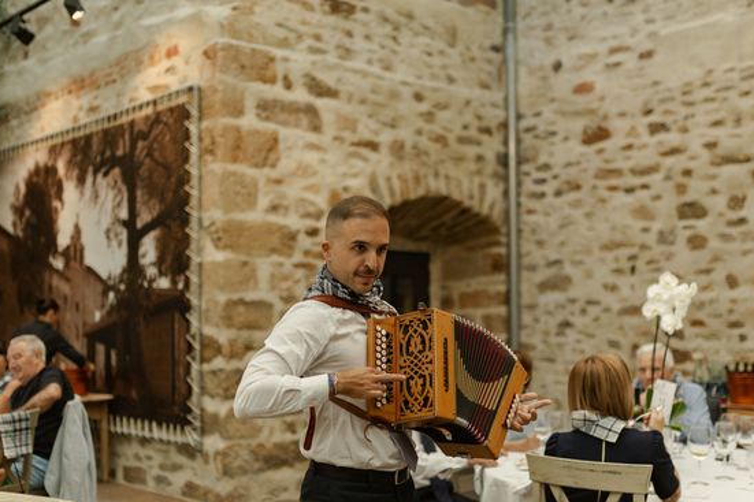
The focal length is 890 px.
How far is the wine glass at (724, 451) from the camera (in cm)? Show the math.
Edge pixels: (725, 420), (722, 476)
Actual span ≈ 24.2 cm
Span in pixels = √((725 − 722)² + (476 − 420)²) = 56 px
Distance from the camera = focal length × actual span / span in pixels = 890 × 24.2 / 56 = 384.6 cm
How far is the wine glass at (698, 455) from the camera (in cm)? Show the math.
Edge pixels: (702, 420), (701, 483)
Actual span ≈ 25.6 cm
Span in pixels = √((702 − 701)² + (483 − 420)²) = 63 px
Distance from the camera = focal length × actual span / span in pixels = 890 × 25.6 / 63 = 361.7 cm
